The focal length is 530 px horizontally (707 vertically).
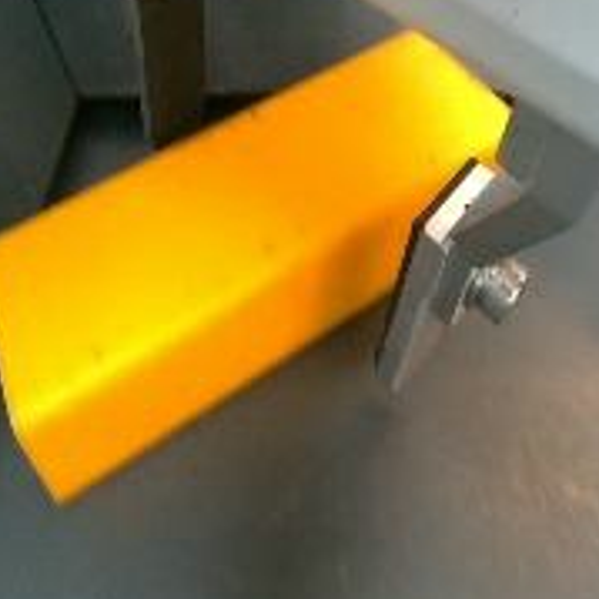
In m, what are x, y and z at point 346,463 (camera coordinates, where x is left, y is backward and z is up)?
(-0.012, -0.140, -0.033)

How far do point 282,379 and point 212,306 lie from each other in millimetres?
35

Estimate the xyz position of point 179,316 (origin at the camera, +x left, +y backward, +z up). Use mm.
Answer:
(29, -122, -3)

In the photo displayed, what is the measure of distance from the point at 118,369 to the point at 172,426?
26mm

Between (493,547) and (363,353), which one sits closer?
(493,547)

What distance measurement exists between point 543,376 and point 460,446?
0.032 metres

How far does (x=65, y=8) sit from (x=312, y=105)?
109 millimetres

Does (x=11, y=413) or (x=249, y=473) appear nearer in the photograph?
(x=11, y=413)

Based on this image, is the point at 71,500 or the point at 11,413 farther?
the point at 71,500

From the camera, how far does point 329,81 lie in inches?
6.56

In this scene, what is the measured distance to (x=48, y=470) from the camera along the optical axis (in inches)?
4.62

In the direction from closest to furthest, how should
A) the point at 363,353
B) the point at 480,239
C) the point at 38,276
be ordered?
the point at 480,239
the point at 38,276
the point at 363,353

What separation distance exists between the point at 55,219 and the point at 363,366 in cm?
9.1

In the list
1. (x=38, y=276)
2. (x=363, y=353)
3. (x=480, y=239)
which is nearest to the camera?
(x=480, y=239)

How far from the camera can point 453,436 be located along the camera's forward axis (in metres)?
0.145

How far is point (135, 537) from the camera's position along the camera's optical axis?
126mm

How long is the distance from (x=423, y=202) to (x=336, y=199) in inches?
0.99

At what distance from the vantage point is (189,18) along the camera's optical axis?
0.455ft

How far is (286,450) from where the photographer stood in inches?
5.54

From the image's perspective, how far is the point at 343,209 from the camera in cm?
14.0

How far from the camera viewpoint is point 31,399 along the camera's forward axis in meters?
0.109

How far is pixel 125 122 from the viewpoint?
0.204 meters

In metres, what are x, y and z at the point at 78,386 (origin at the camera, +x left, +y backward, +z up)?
(0.049, -0.112, -0.015)
